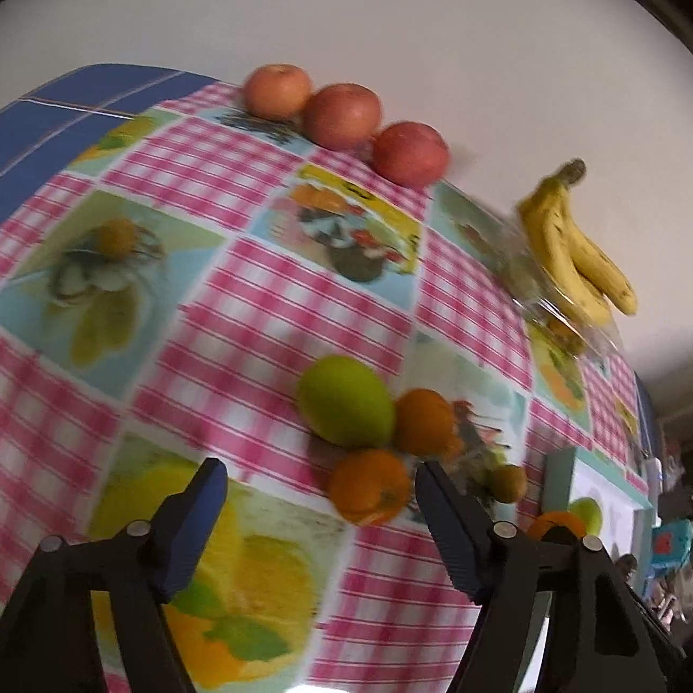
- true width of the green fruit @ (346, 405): 4.3 cm
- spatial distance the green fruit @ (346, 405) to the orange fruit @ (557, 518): 12.6 cm
